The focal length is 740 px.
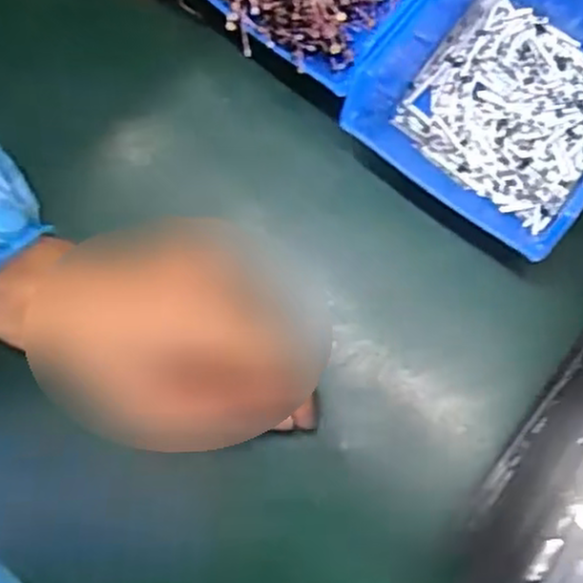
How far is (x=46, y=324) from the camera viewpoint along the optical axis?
0.359m

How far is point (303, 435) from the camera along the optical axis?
0.379 m

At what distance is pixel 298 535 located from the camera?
0.371 m

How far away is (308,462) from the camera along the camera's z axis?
0.376 meters

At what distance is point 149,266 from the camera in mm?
340

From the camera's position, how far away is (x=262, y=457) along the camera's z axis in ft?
1.255

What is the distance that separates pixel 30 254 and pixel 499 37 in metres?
0.264

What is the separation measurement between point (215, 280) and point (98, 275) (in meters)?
0.056

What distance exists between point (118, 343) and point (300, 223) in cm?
11.8

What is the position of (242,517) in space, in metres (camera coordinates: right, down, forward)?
(-0.021, 0.109, 0.379)

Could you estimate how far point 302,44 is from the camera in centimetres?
37.8

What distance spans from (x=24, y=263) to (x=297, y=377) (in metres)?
0.135

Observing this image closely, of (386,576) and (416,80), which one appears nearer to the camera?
(386,576)

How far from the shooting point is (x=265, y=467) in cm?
38.1

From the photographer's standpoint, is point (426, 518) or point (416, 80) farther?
point (416, 80)

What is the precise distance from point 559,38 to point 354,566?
0.972ft

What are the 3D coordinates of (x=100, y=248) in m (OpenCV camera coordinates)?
(-0.084, -0.021, 0.352)

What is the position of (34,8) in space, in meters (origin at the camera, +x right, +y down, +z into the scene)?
(-0.157, -0.178, 0.478)

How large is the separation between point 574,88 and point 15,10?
0.346m

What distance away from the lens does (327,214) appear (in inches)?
15.93
